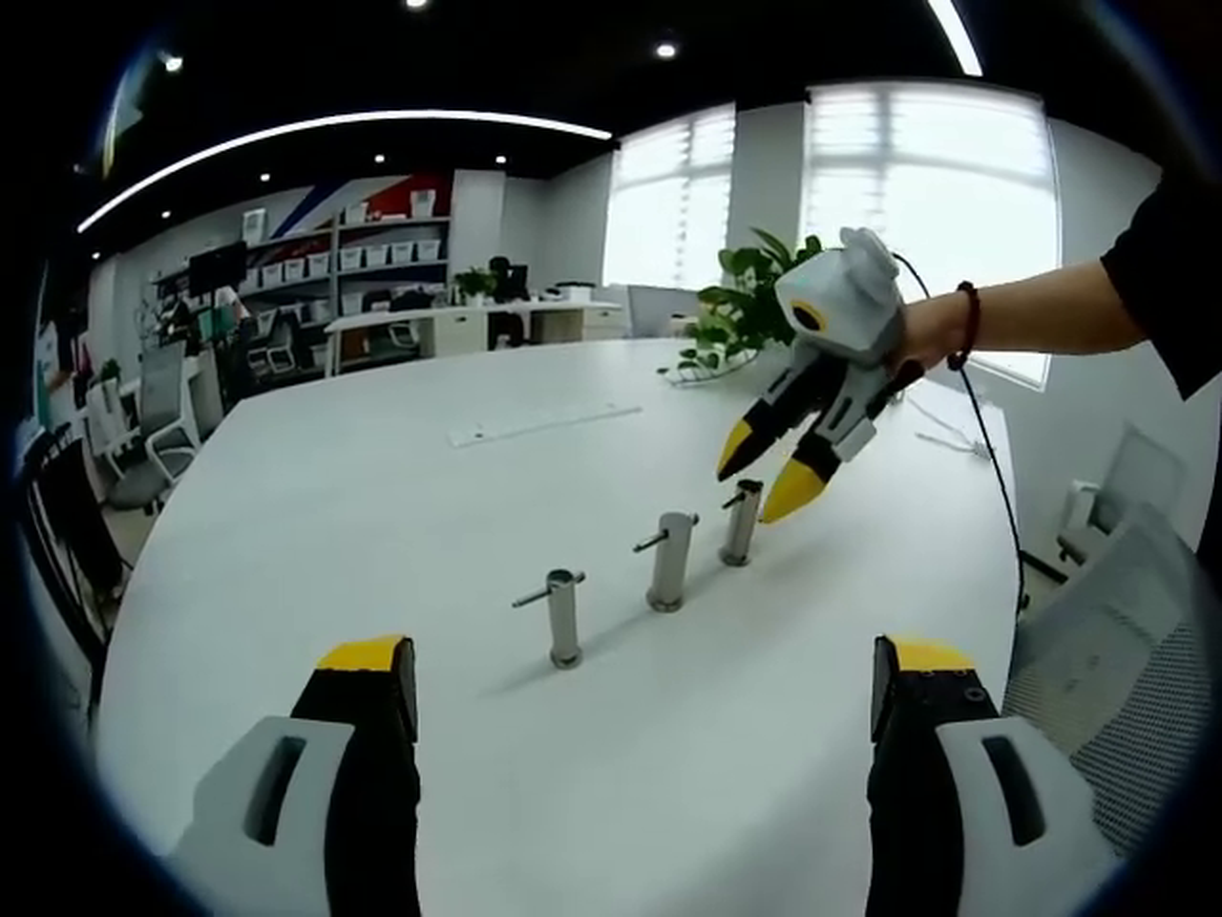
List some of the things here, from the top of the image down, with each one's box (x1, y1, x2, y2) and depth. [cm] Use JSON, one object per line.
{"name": "white storage box", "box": [411, 189, 435, 218], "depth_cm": 395.6}
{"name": "green potted plant", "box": [659, 227, 823, 382], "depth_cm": 82.7}
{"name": "white storage box", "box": [414, 239, 441, 262], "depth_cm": 423.1}
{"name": "green potted plant", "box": [454, 267, 496, 306], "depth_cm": 305.0}
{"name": "white office desk", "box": [325, 300, 628, 376], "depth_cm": 265.0}

